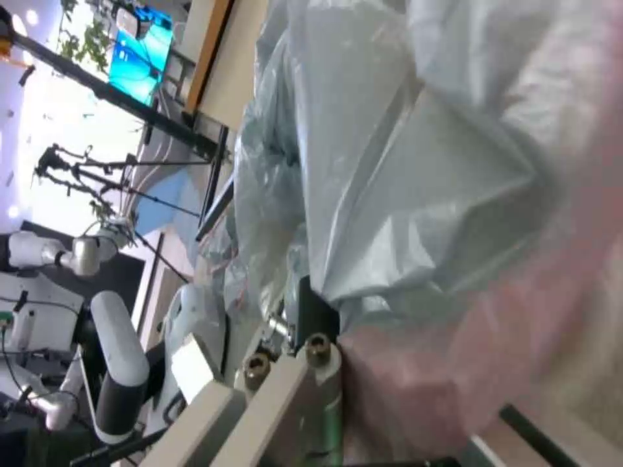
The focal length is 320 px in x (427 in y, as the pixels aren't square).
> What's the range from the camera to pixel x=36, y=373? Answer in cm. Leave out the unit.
130.9
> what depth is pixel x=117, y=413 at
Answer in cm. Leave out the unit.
111.7
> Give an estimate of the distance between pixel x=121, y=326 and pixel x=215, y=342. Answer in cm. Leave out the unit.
36.9
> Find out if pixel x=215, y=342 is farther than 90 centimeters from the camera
yes
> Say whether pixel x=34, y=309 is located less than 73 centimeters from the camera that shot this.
no
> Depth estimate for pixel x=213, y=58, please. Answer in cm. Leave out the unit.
39.9
